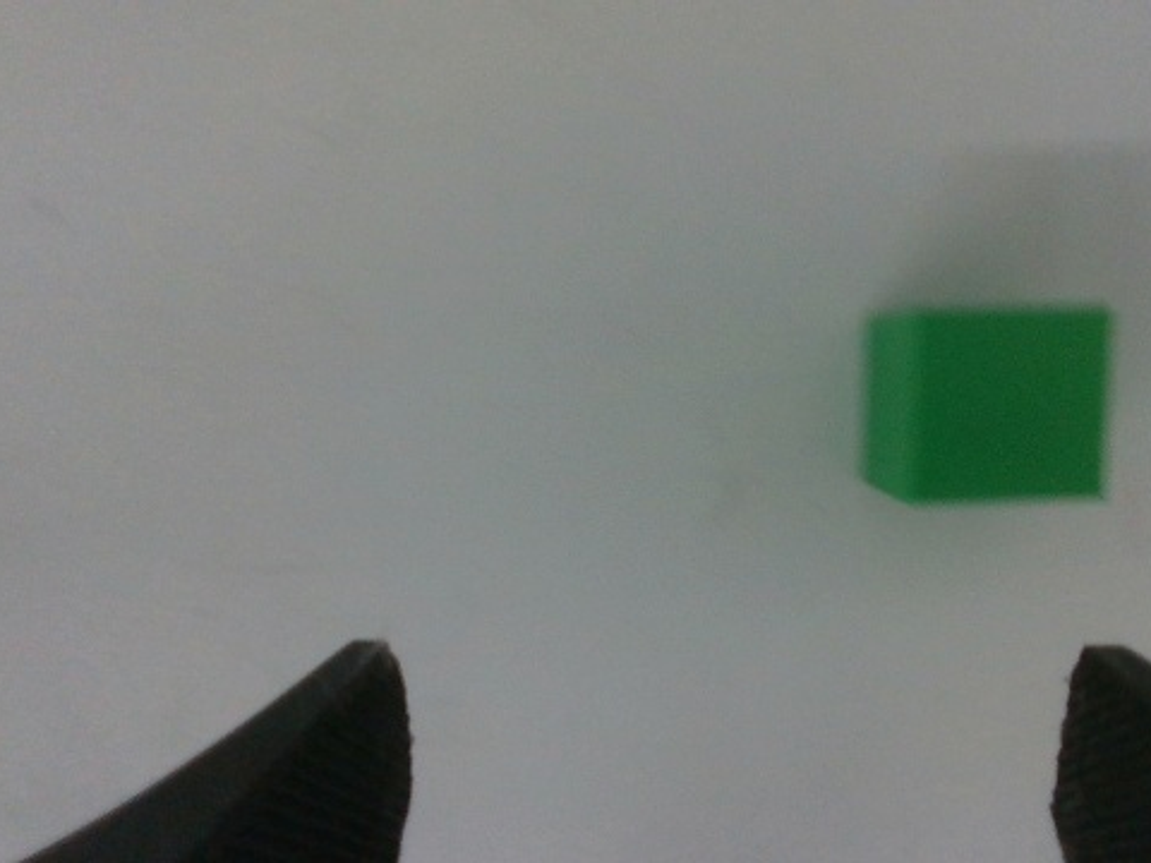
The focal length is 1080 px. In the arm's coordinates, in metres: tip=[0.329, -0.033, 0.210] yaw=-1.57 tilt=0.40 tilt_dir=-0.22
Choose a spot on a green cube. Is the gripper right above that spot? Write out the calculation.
Green cube: at (989, 375)
Spot straight below the gripper: (636, 576)
Error right in the picture ≈ 0.082 m
Error up in the picture ≈ 0.052 m
Picture right, in the arm's axes = (cos(yaw), sin(yaw)) = (cos(-1.57), sin(-1.57)) = (0.001, -1.000)
Picture up, in the arm's axes = (-sin(yaw), cos(yaw)) = (1.000, 0.001)
Move = error right × picture right + error up × picture up = 0.082 × (0.001, -1.000) + 0.052 × (1.000, 0.001) = (0.052, -0.082) m
New position = tip + move = (0.329, -0.033) + (0.052, -0.082) = (0.381, -0.115) m
Distance to move = √(0.052² + (-0.082)²) = 0.097 m
Lined up (within 0.02 m)? 0.097 ≥ 0.02, so no
